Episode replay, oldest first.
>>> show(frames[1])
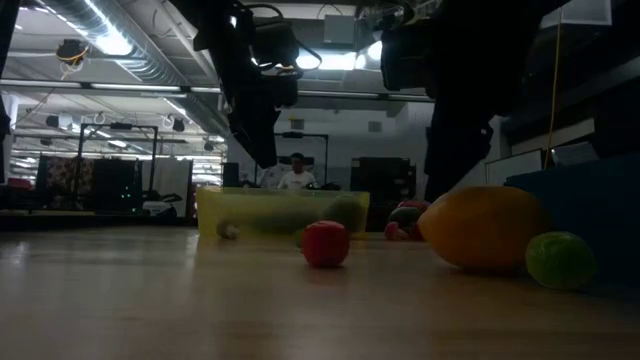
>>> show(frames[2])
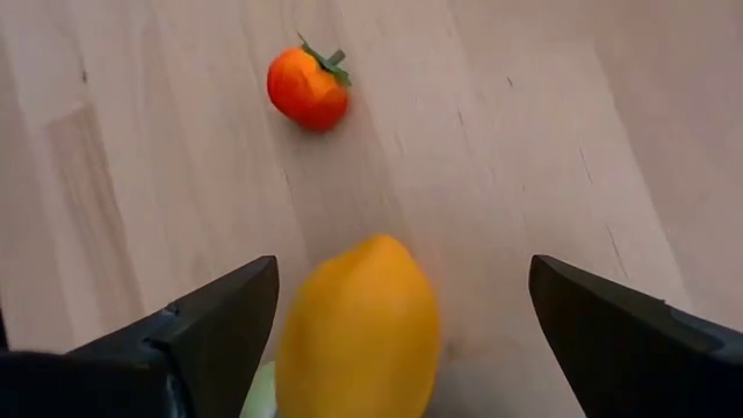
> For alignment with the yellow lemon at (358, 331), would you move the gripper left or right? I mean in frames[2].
left
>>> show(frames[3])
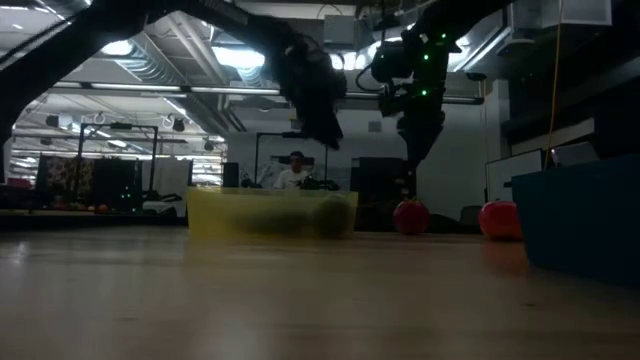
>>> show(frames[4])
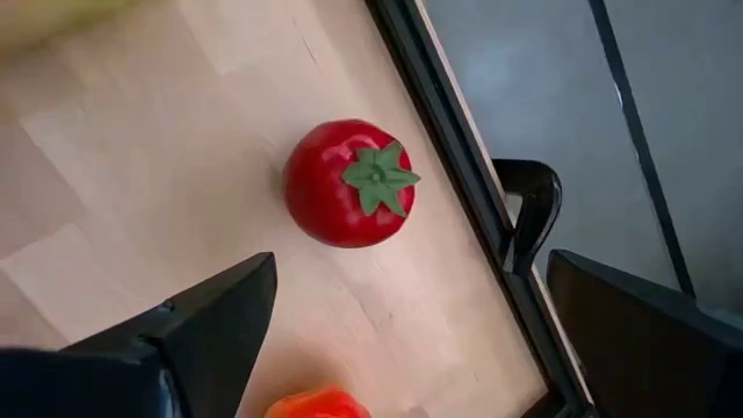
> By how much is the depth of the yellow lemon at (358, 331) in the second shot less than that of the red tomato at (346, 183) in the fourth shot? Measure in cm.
6.3
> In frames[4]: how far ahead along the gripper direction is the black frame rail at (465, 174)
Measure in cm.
15.4
